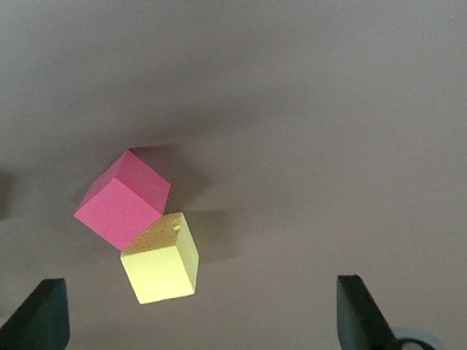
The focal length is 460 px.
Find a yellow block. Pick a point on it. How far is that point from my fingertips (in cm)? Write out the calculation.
Where the fingertips would meet: at (203, 282), depth ≈ 16.4 cm
Yellow block: at (161, 261), depth ≈ 44.6 cm
Ahead = object depth − fingertip depth = 44.6 − 16.4 = 28.2 cm
Right of the fingertips ≈ -5.9 cm
Down from the fingertips ≈ 8.3 cm
Distance = √(ahead² + right² + down²) = √(28.2² + (-5.9)² + 8.3²) = 30.0 cm
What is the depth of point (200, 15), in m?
0.413
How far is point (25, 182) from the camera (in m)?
0.482
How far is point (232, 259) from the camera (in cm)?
51.5
